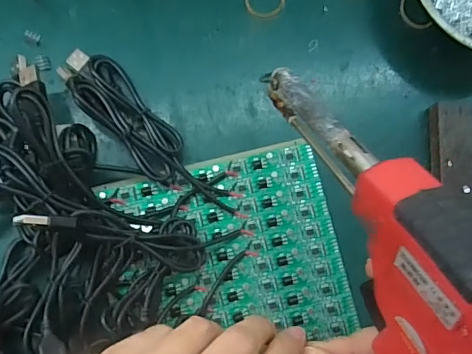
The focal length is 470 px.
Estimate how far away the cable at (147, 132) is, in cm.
30.3
